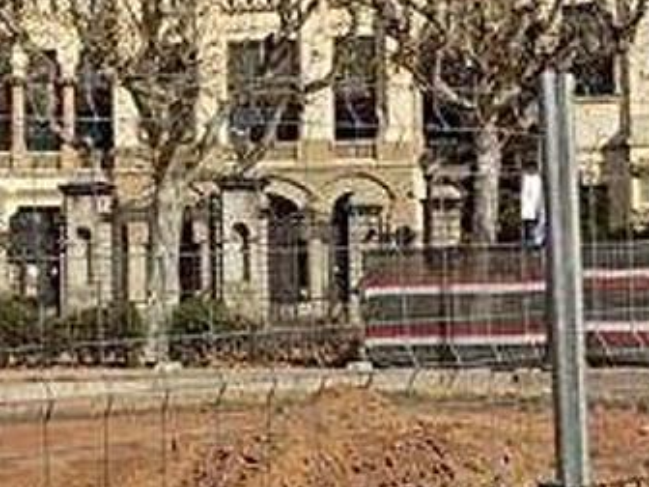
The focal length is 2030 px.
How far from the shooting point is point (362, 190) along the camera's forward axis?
55.8m

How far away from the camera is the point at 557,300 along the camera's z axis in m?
4.81

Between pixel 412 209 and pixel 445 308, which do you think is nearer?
pixel 445 308

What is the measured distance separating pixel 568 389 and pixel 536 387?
48.7 ft

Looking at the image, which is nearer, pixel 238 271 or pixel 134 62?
pixel 238 271

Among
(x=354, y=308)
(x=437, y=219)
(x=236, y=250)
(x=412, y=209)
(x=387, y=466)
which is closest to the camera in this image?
(x=387, y=466)

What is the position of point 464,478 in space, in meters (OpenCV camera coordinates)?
(0.83, 1.40, 12.07)

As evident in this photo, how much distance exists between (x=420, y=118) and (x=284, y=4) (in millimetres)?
18579

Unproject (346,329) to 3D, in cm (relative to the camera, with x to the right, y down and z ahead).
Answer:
(22, 85, 2004)

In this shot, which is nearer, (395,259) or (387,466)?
(387,466)

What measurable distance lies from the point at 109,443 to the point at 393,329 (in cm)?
760

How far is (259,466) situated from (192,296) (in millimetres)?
4239

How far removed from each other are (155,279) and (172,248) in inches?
75.7

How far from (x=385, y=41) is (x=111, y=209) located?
18354 millimetres

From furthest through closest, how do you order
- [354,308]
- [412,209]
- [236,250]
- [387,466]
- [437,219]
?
[412,209], [437,219], [354,308], [236,250], [387,466]

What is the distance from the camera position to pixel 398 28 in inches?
1427

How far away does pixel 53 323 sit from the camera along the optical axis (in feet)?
61.1

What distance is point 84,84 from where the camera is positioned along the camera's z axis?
44.7 feet

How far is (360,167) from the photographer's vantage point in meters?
57.0

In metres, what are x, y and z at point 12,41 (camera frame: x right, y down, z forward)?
(-5.20, -3.36, 33.98)

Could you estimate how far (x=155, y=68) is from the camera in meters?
32.5

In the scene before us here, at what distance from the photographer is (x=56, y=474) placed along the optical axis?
1436 cm

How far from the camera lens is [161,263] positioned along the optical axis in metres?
15.5
